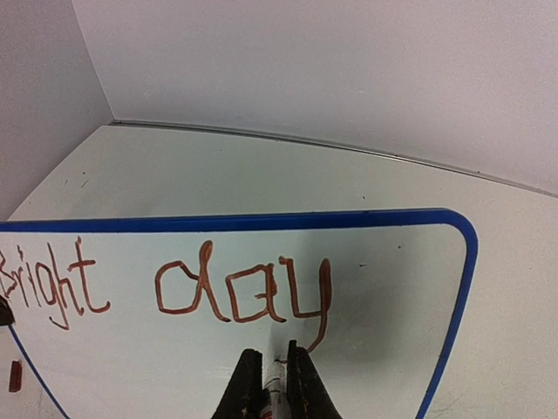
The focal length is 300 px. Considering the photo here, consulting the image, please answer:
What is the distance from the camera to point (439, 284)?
0.392 feet

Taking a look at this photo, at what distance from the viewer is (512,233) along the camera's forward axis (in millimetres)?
325

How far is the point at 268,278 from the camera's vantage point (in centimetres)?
12.5

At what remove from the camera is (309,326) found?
13.1 cm

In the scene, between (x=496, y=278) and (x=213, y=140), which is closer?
(x=496, y=278)

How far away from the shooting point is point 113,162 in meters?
0.526

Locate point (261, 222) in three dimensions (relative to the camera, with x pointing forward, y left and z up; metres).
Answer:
(0.119, 0.005, -0.004)

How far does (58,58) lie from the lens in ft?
1.601

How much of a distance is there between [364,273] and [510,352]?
0.873 ft

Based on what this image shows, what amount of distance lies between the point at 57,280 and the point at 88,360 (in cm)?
6.2

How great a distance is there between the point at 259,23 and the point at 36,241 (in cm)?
42.6

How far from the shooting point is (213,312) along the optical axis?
0.435 feet

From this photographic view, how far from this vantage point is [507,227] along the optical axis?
333mm

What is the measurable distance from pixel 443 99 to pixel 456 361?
357mm

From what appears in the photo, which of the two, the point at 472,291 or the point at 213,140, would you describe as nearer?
the point at 472,291

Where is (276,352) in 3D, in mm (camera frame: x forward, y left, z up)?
(137, -2, -69)

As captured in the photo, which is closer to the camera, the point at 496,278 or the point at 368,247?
the point at 368,247
